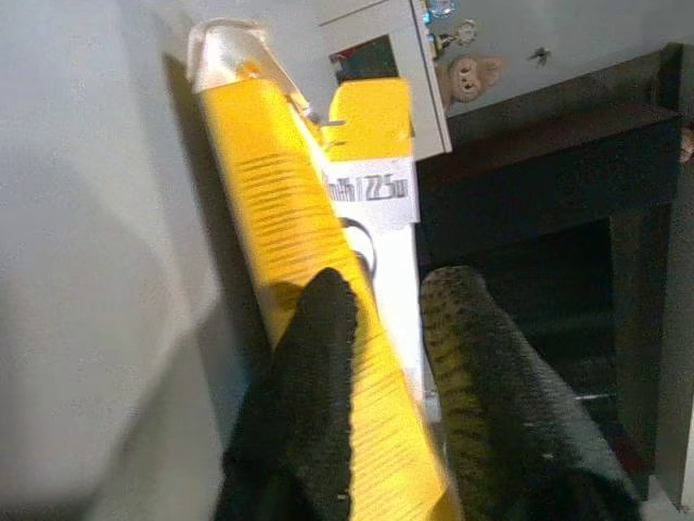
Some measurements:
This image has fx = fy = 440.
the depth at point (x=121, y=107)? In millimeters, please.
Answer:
100
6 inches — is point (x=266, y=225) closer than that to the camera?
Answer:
yes
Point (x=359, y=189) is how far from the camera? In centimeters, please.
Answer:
18.0
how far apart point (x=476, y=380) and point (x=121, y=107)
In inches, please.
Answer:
3.7
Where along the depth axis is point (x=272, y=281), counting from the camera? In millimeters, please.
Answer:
111
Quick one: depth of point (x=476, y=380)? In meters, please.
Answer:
0.066
